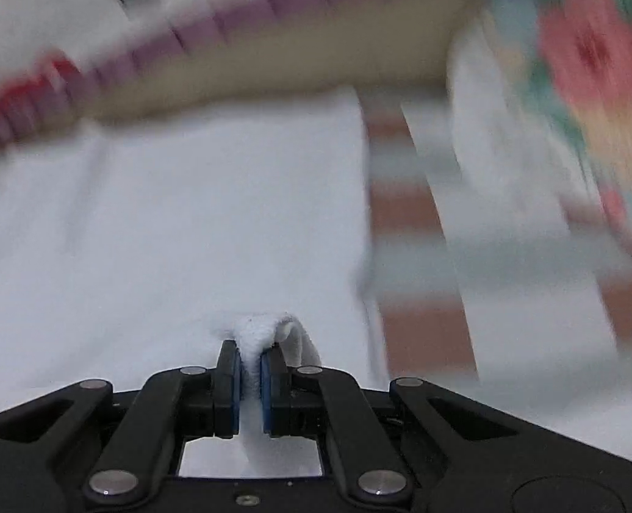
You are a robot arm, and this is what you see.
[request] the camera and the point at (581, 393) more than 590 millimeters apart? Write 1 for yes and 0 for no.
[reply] 0
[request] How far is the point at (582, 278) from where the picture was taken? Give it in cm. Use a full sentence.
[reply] In camera coordinates, the point at (582, 278) has a depth of 36.4 centimeters.
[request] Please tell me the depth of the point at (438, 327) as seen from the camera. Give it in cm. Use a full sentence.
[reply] The range from the camera to the point at (438, 327) is 34.8 centimeters.
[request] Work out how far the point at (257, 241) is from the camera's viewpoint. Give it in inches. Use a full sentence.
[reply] The distance between the lens and the point at (257, 241) is 15.7 inches.
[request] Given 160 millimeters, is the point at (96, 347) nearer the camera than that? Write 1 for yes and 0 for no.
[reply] 0
